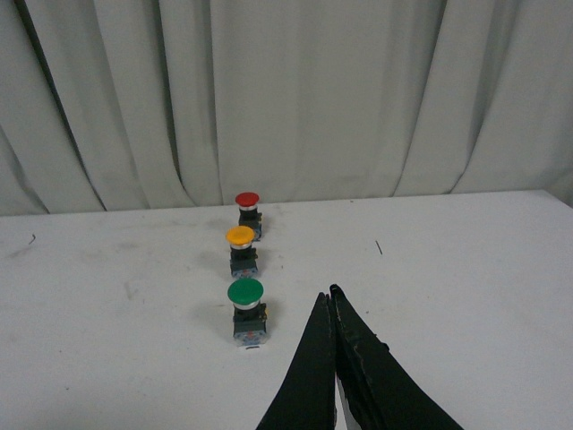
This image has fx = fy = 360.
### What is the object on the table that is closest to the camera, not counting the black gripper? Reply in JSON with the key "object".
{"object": "green push button"}

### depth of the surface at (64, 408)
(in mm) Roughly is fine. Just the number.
353

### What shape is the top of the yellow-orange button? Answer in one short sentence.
The top of the button is round.

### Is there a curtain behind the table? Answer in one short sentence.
Yes, there is a pale curtain behind the table.

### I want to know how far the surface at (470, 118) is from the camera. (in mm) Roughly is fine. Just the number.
595

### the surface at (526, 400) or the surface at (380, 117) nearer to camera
surface at (526, 400)

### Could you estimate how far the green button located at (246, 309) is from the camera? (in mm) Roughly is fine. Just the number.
380

